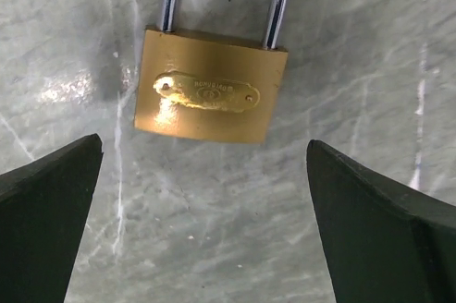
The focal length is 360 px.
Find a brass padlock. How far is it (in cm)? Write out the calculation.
Position in the image: (207, 85)
Endpoints: (159, 22), (276, 38)
Apparent size = sqrt((276 - 159)**2 + (38 - 22)**2) = 118 px
Actual size ~ 5.4 cm
Distance = focal length * actual size / apparent size = 360 * 5.4 / 118 = 16.5 cm
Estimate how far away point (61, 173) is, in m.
0.11
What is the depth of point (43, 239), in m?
0.10
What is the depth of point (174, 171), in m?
0.21
